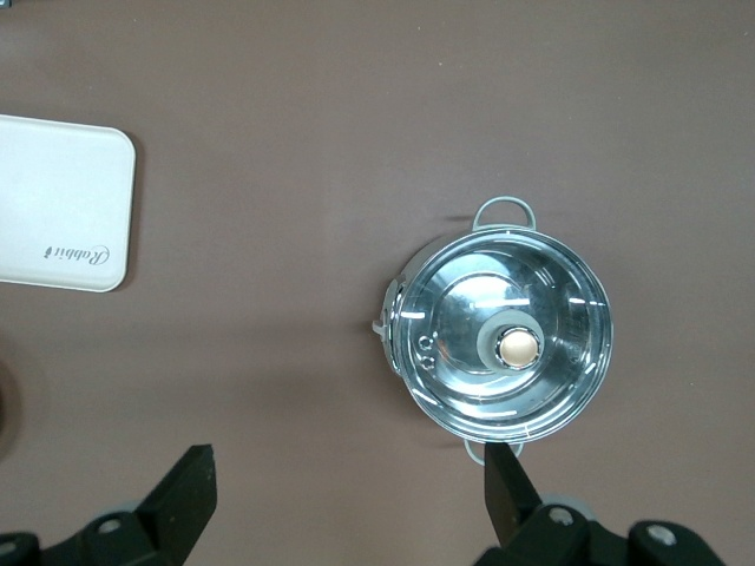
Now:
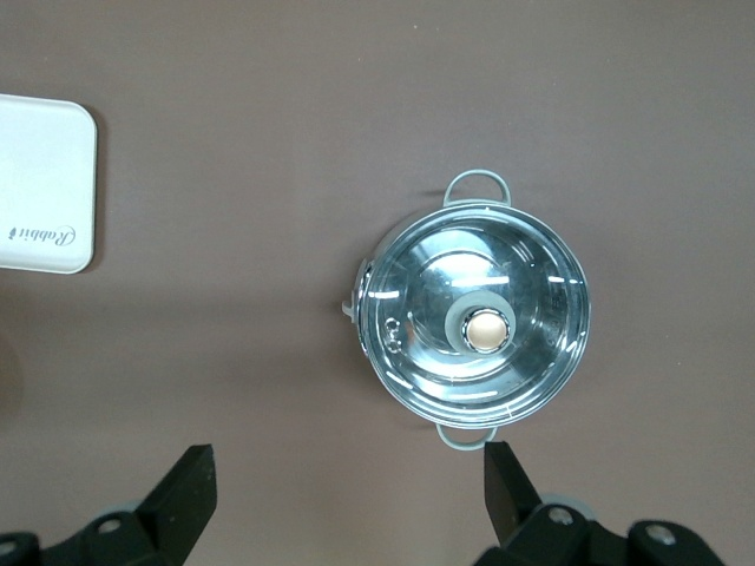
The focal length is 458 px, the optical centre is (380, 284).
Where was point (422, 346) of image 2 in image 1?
[448, 365]
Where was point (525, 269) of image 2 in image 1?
[546, 291]
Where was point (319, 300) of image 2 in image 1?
[345, 320]
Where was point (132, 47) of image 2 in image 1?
[173, 78]
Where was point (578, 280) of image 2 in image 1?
[600, 301]
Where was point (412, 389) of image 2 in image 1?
[440, 406]
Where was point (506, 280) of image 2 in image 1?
[527, 301]
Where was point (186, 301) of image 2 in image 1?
[216, 320]
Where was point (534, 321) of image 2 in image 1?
[555, 341]
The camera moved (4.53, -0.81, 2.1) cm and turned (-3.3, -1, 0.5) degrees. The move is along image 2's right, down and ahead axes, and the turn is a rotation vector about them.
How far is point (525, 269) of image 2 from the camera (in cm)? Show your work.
Same point in image 1: (546, 291)
Lens distortion: small
Corrected for the turn = (546, 291) rotated by (3.3, 1, -0.5) degrees = (555, 263)
Parallax in x = 555 - 525 = 30 px
Pixels from centre = 555 - 380 = 175 px
Depth = (focal length · move right - pixels from centre · move ahead) / parallax = (458 · 4.53 - 175 · 2.1) / 30 = (2074.74 - 367.5) / 30 = 1707.24 / 30 = 56.9 cm
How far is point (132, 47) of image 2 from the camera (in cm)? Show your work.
Same point in image 1: (173, 78)
Lens distortion: small
Corrected for the turn = (173, 78) rotated by (3.3, 1, -0.5) degrees = (175, 49)
Parallax in x = 175 - 132 = 43 px
Pixels from centre = 175 - 380 = -205 px
Depth = (focal length · move right - pixels from centre · move ahead) / parallax = (458 · 4.53 - (-205) · 2.1) / 43 = (2074.74 - (-430.5)) / 43 = 2505.24 / 43 = 58.3 cm
